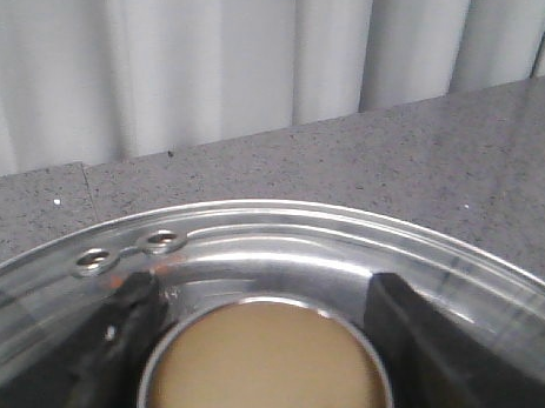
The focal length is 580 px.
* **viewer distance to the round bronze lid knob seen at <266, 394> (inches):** 3.4
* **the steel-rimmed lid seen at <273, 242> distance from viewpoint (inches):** 8.6
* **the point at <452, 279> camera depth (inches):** 8.5
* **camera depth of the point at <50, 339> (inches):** 7.4
